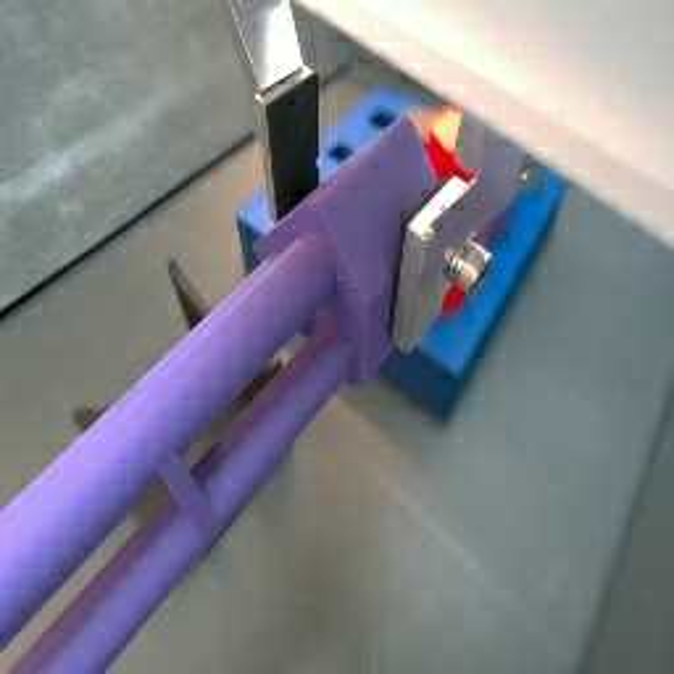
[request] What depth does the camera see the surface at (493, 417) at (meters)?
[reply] About 0.319m
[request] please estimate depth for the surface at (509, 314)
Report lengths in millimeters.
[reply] About 370mm
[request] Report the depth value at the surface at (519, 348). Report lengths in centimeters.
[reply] About 35.1cm
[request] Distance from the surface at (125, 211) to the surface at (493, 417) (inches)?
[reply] About 16.0in
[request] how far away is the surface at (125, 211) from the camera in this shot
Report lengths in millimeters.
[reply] About 452mm
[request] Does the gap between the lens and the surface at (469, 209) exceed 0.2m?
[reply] No
